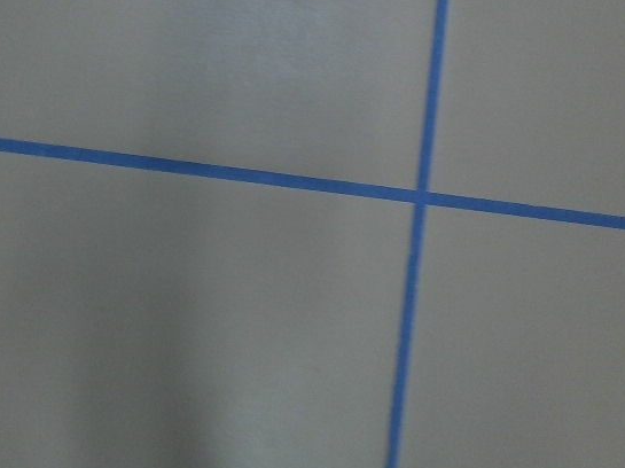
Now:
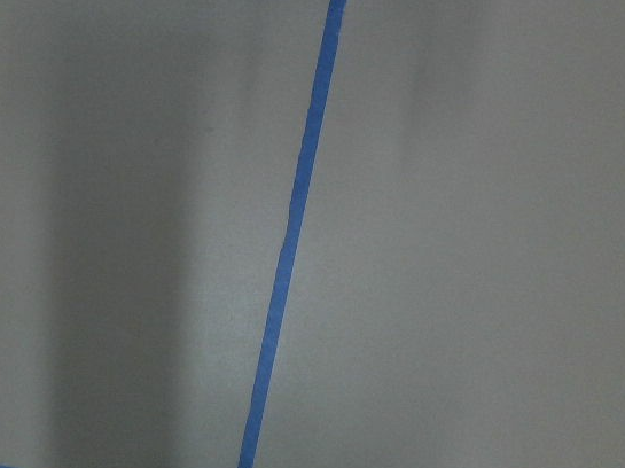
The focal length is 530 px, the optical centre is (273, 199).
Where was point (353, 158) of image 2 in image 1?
[441, 385]
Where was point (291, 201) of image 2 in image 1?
[394, 427]
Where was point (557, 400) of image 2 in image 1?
out of view
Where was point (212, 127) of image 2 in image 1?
[324, 369]
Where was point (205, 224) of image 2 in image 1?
[323, 455]
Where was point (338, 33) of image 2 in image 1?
[418, 285]
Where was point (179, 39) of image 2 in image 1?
[293, 299]
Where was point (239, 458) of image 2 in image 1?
out of view
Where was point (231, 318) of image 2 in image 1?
out of view
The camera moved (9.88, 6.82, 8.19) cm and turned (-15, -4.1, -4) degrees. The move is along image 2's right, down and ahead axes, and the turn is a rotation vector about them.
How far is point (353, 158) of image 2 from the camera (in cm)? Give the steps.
Same point in image 1: (441, 385)
Lens distortion: small
Corrected for the turn = (441, 385) rotated by (15, 4.1, 4) degrees = (465, 254)
Shift in x = 465 - 353 = 112 px
Pixels from centre = 465 - 273 = 192 px
Depth = (focal length * move right - pixels from centre * move ahead) / shift = (530 * 9.88 - 192 * 8.19) / 112 = (5236.4 - 1572.48) / 112 = 3663.92 / 112 = 32.7 cm
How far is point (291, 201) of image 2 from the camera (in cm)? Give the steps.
Same point in image 1: (394, 427)
Lens distortion: small
Corrected for the turn = (394, 427) rotated by (15, 4.1, 4) degrees = (413, 287)
Shift in x = 413 - 291 = 122 px
Pixels from centre = 413 - 273 = 140 px
Depth = (focal length * move right - pixels from centre * move ahead) / shift = (530 * 9.88 - 140 * 8.19) / 122 = (5236.4 - 1146.6) / 122 = 4089.8 / 122 = 33.5 cm
